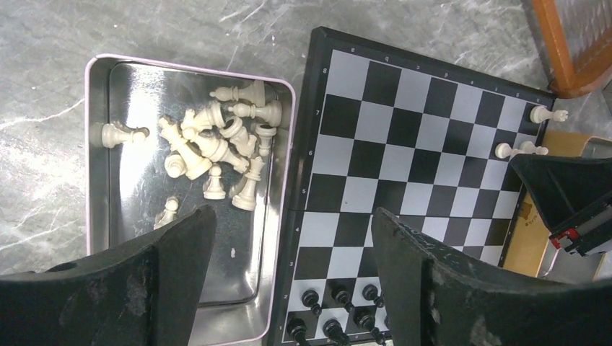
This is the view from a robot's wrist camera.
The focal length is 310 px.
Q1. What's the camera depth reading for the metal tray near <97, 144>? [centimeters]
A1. 18.9cm

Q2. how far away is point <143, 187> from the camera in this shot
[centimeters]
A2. 22.4cm

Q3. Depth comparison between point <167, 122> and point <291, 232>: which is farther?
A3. point <291, 232>

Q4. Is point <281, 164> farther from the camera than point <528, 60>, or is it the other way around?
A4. point <528, 60>

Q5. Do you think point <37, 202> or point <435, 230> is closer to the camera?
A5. point <37, 202>

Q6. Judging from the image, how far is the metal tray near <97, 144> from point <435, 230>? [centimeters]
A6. 29.6cm

